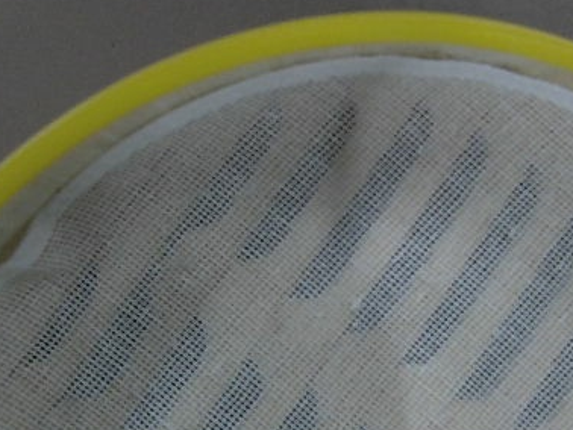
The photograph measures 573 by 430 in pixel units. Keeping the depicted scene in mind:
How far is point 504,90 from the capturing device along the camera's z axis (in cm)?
15.1

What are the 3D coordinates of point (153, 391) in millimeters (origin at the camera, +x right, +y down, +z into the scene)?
(-31, 42, 168)

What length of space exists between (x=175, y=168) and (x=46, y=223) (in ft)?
0.097

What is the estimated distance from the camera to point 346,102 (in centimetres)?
16.0

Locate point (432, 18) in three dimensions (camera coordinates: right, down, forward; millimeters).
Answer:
(28, -37, 132)

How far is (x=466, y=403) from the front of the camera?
0.166 metres

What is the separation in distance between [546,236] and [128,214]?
3.91 inches

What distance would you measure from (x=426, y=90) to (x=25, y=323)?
10.4 cm

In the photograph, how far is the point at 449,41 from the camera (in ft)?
0.436

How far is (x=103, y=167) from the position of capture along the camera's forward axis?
0.501 ft

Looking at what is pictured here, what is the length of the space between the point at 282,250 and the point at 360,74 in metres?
0.046

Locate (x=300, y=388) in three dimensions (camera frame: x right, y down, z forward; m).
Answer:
(0.003, 0.042, 0.168)

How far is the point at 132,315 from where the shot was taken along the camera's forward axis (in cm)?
16.8

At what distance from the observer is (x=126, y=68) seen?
0.195 m

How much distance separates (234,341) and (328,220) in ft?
0.120

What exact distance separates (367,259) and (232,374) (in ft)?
0.139

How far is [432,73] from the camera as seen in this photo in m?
0.149

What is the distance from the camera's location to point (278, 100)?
0.156 meters
